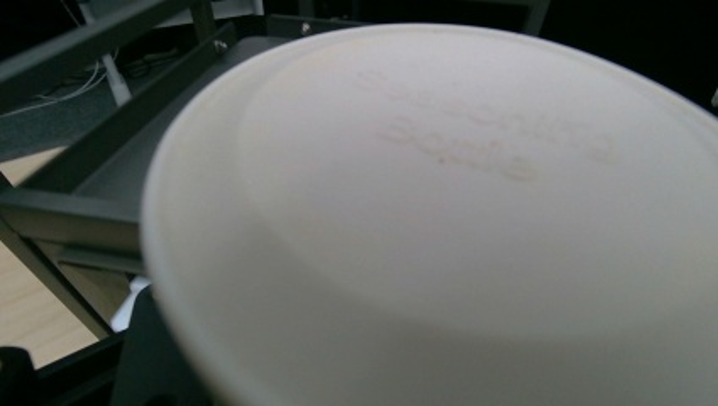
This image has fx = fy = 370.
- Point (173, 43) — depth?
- 2.41 m.
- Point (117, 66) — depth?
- 2.23 m.
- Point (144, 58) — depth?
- 2.33 m.
